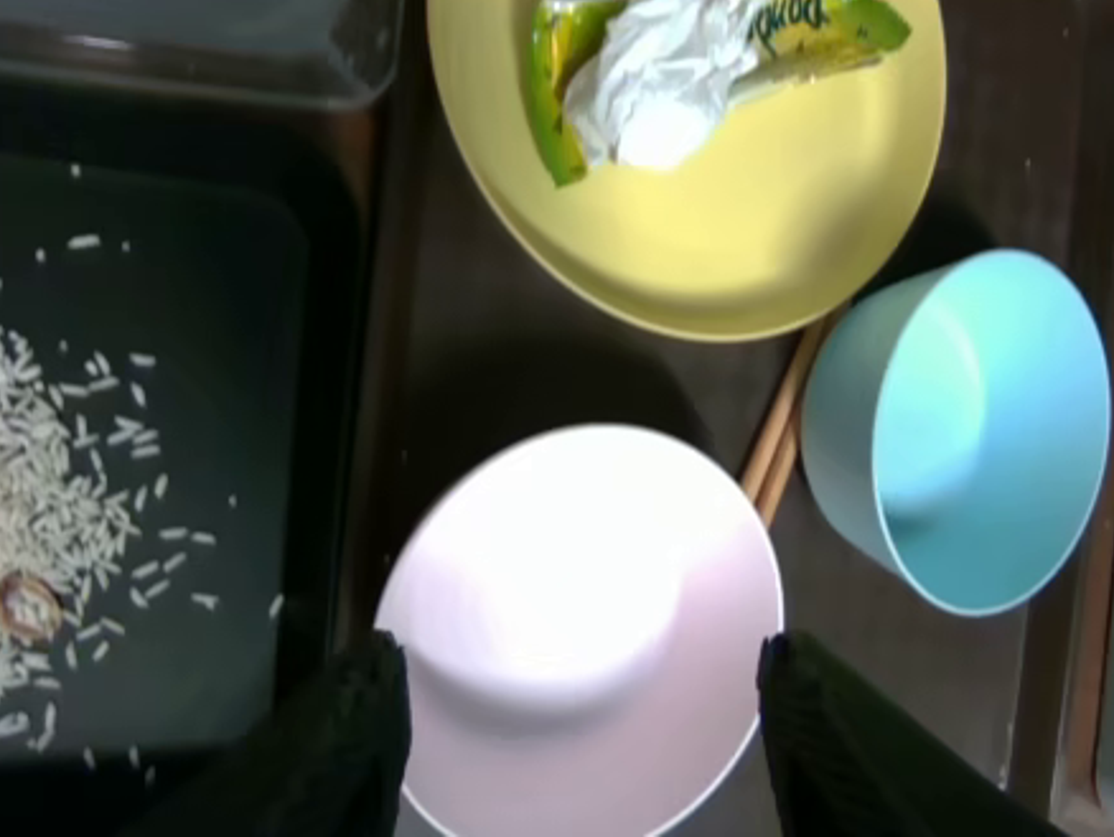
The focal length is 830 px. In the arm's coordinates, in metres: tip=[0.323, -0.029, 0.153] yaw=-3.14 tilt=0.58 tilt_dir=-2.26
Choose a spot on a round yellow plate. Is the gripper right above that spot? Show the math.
Round yellow plate: at (715, 250)
Spot straight below the gripper: (364, 486)
Error right in the image ≈ 0.116 m
Error up in the image ≈ 0.076 m
Image right, in the arm's axes = (cos(yaw), sin(yaw)) = (cos(-3.14), sin(-3.14)) = (-1.000, -0.002)
Image up, in the arm's axes = (-sin(yaw), cos(yaw)) = (0.002, -1.000)
Move = error right × image right + error up × image up = 0.116 × (-1.000, -0.002) + 0.076 × (0.002, -1.000) = (-0.116, -0.076) m
New position = tip + move = (0.323, -0.029) + (-0.116, -0.076) = (0.207, -0.105) m
Length of the move = √((-0.116)² + (-0.076)²) = 0.139 m
Lined up (within 0.02 m)? 0.139 ≥ 0.02, so no
